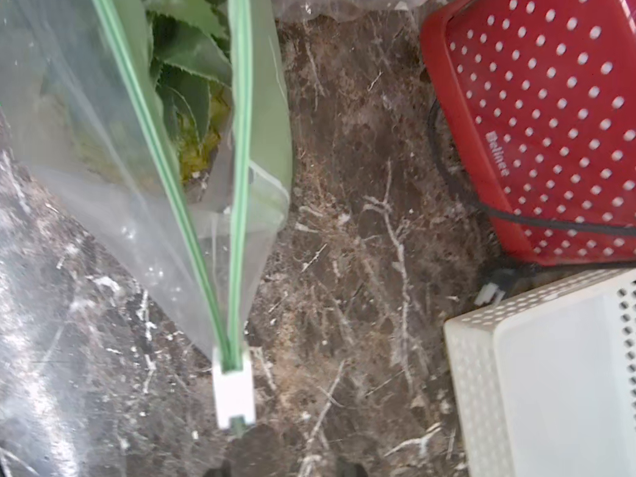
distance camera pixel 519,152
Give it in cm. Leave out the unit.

39.5

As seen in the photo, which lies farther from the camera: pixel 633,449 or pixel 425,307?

pixel 633,449

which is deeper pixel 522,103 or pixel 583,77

pixel 522,103

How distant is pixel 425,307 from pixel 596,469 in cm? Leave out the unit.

31.6

